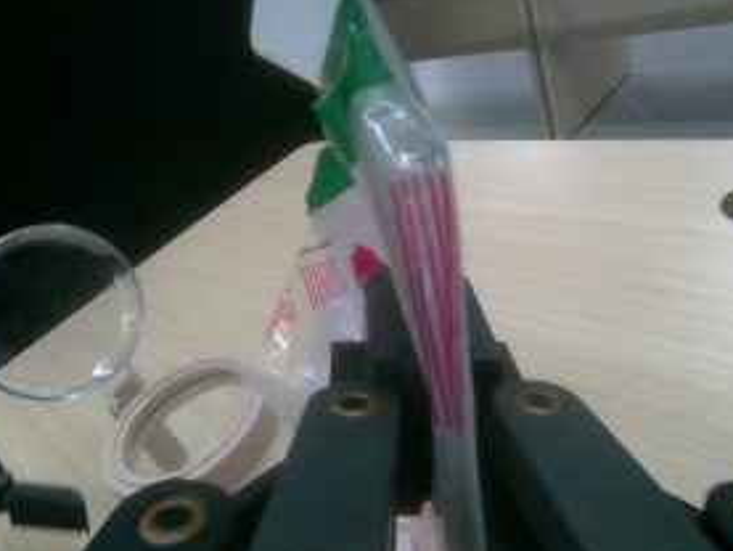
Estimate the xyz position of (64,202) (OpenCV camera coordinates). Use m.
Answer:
(-0.590, -0.143, 1.109)

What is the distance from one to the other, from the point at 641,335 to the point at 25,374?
12.26 inches

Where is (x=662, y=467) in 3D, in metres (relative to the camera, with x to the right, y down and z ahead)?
(0.131, 0.085, 0.257)

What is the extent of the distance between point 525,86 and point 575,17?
0.502 m

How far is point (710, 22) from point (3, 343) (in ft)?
5.346

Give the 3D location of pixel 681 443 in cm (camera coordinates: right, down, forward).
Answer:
(14.2, 7.6, 26.2)

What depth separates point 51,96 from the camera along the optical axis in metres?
1.074

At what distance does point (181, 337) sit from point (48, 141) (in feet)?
2.645

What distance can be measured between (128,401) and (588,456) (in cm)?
26.1

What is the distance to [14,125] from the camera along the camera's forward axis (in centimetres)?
104.3

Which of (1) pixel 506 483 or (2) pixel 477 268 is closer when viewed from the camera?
(1) pixel 506 483

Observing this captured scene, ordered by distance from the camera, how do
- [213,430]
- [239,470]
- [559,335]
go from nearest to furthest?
[239,470]
[213,430]
[559,335]

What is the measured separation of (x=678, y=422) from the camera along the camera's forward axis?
27.1cm

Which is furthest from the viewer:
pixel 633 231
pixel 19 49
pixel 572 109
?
pixel 572 109

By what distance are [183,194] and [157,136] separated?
0.133 meters

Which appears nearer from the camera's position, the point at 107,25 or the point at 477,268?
the point at 477,268

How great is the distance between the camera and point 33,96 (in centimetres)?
105.6

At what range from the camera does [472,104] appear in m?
2.301

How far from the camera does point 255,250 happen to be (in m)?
0.569

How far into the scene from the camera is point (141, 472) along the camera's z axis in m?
0.238

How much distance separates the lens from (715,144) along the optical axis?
43.9 centimetres

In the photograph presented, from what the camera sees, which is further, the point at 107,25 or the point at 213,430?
the point at 107,25

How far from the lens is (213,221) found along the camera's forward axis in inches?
26.26
